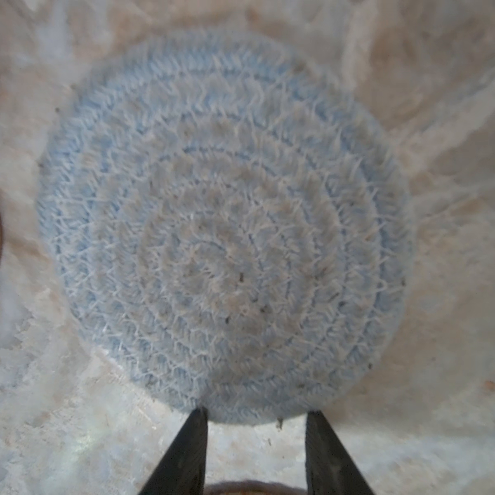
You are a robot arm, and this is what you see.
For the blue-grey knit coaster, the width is 11.3 cm.
